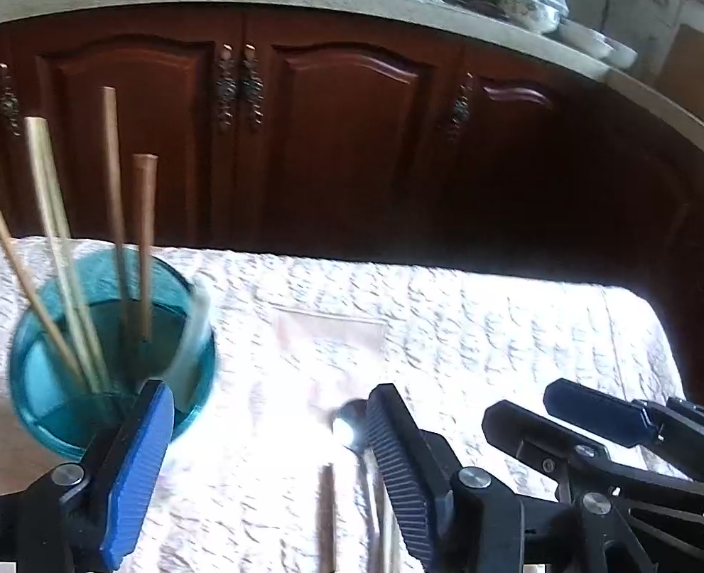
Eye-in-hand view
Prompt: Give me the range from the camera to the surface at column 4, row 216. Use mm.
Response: Approximately 681 mm.

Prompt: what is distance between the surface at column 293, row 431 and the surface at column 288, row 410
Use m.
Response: Approximately 0.02 m.

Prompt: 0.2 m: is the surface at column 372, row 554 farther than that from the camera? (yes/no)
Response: Yes.

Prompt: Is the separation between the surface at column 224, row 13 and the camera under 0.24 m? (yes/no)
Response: No.

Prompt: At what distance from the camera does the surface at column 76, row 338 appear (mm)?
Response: Approximately 225 mm.

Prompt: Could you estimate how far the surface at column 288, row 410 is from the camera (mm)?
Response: Approximately 340 mm.

